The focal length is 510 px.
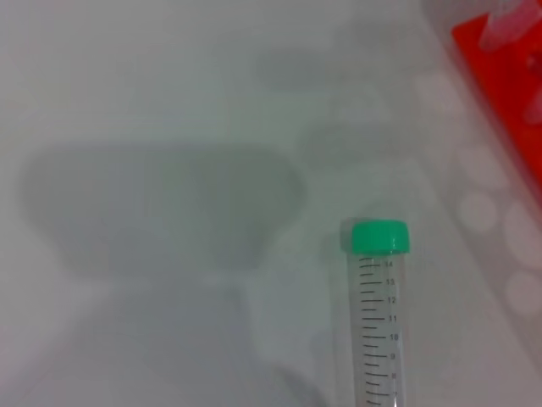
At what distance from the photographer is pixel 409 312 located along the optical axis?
0.202 metres

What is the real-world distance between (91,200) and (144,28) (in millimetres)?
75

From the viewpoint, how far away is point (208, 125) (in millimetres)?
208

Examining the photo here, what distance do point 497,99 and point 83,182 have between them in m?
0.172

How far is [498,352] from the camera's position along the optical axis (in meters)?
0.204

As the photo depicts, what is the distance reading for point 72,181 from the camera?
19.6 centimetres

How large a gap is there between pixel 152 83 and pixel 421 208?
0.120 metres

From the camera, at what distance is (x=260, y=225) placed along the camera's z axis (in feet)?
0.662

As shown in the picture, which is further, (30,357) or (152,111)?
(152,111)

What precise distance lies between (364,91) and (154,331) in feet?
0.423

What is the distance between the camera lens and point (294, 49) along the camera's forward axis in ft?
0.722

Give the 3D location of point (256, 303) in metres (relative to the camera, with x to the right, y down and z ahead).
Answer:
(-0.003, 0.037, 0.195)

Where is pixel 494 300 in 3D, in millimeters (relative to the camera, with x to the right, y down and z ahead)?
(92, 38, 209)

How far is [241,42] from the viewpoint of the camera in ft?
0.714

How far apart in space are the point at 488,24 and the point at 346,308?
128 mm

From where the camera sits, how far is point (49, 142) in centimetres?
19.8

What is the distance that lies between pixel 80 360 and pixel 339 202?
4.45 inches

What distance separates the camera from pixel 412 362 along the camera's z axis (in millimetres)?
199

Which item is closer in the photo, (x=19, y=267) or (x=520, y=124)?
(x=19, y=267)

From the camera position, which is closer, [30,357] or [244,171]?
[30,357]

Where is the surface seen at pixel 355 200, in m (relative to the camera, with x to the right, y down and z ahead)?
(0.037, -0.002, 0.209)
